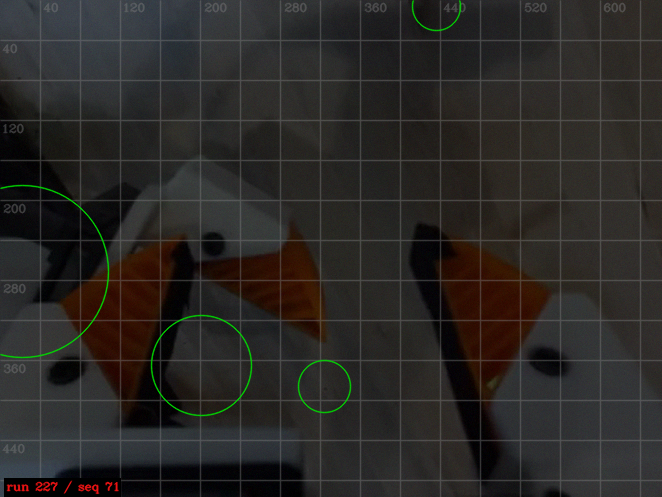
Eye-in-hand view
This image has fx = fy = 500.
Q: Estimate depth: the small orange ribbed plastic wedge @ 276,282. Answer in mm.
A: 230
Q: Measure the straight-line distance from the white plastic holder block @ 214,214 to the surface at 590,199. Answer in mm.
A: 300
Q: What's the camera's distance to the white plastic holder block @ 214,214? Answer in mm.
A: 205
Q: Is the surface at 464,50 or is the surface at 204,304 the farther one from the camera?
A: surface at 204,304
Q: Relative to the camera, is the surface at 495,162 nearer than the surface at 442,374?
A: yep
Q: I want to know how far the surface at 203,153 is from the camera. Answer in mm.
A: 373
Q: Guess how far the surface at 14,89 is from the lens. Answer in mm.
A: 361
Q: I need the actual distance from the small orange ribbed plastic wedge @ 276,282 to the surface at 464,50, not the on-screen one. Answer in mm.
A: 226
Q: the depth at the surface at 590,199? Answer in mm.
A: 386
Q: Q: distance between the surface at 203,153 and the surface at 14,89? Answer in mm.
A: 151
